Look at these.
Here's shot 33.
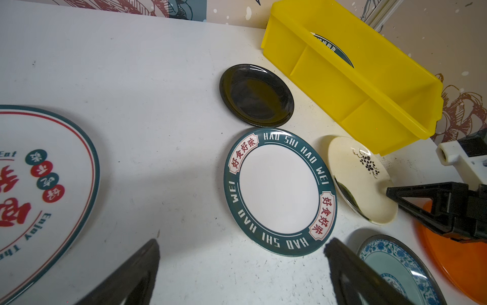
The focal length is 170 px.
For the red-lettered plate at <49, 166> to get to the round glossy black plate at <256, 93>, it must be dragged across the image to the right.
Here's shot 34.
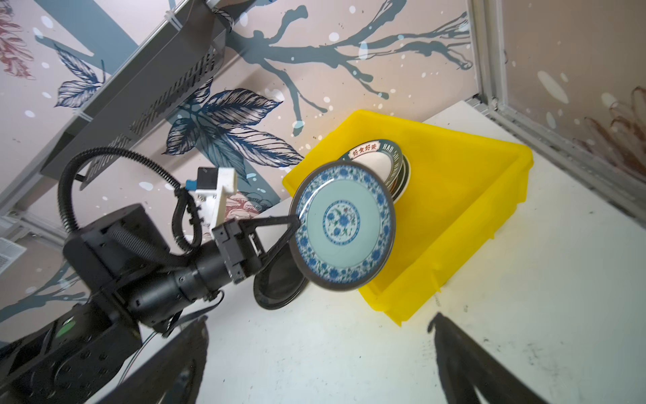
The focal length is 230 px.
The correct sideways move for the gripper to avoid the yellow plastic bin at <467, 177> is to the left.
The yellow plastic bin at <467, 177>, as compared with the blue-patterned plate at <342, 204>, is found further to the right in the image.
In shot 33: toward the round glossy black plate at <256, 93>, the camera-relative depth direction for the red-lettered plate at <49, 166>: farther
